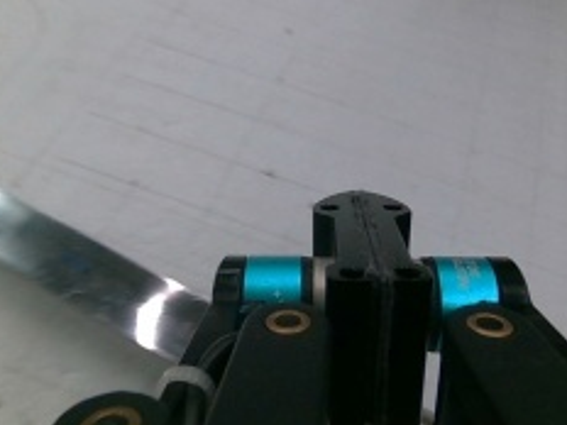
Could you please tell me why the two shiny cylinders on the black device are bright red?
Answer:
The two shiny cylinders are actually bright blue, not red.
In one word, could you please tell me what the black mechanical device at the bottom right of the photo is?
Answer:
Gripper
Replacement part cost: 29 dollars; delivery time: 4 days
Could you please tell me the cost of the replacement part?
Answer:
29 dollars
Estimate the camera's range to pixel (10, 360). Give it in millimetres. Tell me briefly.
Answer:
Roughly 126 mm.
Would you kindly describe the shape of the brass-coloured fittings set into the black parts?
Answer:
The brass-coloured fittings are round rings.
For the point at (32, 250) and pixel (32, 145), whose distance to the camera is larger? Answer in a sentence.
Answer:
That's pixel (32, 145).
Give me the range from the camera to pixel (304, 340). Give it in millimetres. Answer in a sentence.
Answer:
I'd estimate 64 mm.
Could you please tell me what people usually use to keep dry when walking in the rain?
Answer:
An umbrella or raincoat
